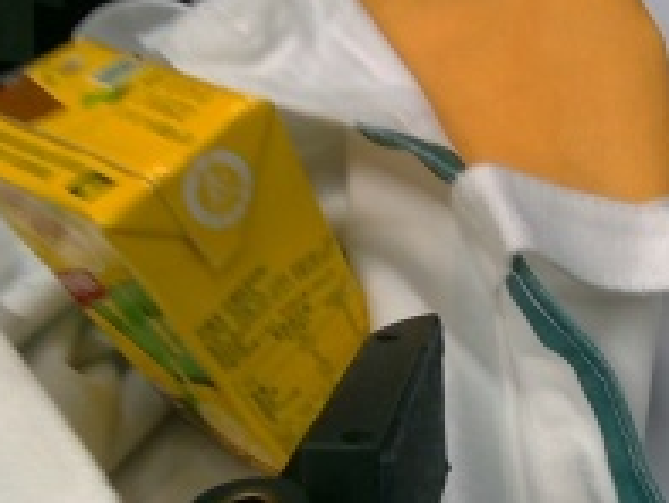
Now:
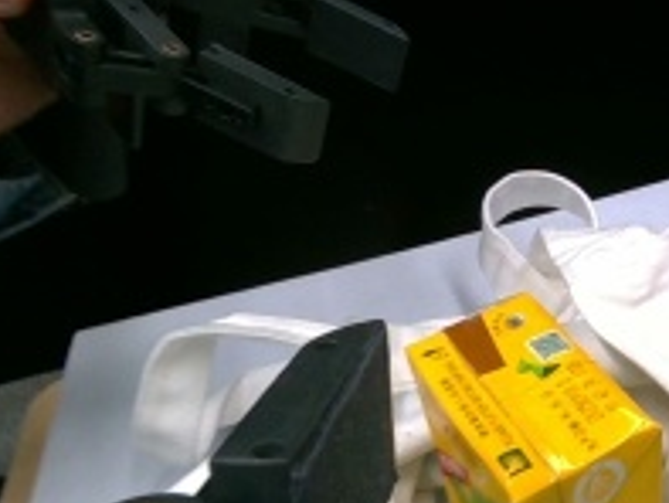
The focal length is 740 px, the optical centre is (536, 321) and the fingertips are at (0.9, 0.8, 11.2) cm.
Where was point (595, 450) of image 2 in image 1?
[194, 142]
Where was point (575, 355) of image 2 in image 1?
[154, 72]
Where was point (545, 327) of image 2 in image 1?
[109, 57]
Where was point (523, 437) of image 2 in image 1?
[100, 160]
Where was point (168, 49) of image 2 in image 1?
out of view
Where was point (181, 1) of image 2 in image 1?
out of view
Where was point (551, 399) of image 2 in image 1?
[131, 116]
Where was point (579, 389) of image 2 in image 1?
[163, 96]
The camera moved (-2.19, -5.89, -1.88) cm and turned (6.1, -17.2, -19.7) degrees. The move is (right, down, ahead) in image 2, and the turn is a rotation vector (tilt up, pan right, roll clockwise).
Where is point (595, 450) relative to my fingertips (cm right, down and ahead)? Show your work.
Match in image 1: (194, 142)
Lens distortion: small
Corrected for the turn = (194, 142) rotated by (-6.1, 17.2, 19.7) degrees = (496, 174)
Shift in y = 174 − 450 = -276 px
Pixels from centre = 174 − 321 = -147 px
Depth = (focal length × move down − pixels from centre × move ahead) ÷ shift = (740 × (-5.89) − (-147) × (-1.88)) ÷ (-276) = (-4358.6 − 276.36) ÷ (-276) = -4634.96 ÷ (-276) = 16.8 cm
Right of the camera = (x − centre x) × depth ÷ focal length = (595 − 536) × 16.8 ÷ 740 = 1.3 cm
Down from the camera = (y − centre y) × depth ÷ focal length = (450 − 321) × 16.8 ÷ 740 = 2.9 cm
Offset = (right, down, depth) − fingertips = (1.3, 2.9, 16.8) − (0.9, 0.8, 11.2) = (0.4, 2.1, 5.6) cm
Between the fingers? no
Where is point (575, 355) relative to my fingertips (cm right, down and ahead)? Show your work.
Match in image 1: (154, 72)
Lens distortion: small
Corrected for the turn = (154, 72) rotated by (-6.1, 17.2, 19.7) degrees = (487, 108)
Shift in y = 108 − 355 = -247 px
Pixels from centre = 108 − 321 = -213 px
Depth = (focal length × move down − pixels from centre × move ahead) ÷ shift = (740 × (-5.89) − (-213) × (-1.88)) ÷ (-247) = (-4358.6 − 400.44) ÷ (-247) = -4759.04 ÷ (-247) = 19.3 cm
Right of the camera = (x − centre x) × depth ÷ focal length = (575 − 536) × 19.3 ÷ 740 = 1.0 cm
Down from the camera = (y − centre y) × depth ÷ focal length = (355 − 321) × 19.3 ÷ 740 = 0.9 cm
Offset = (right, down, depth) − fingertips = (1.0, 0.9, 19.3) − (0.9, 0.8, 11.2) = (0.1, 0.1, 8.1) cm
Between the fingers? no
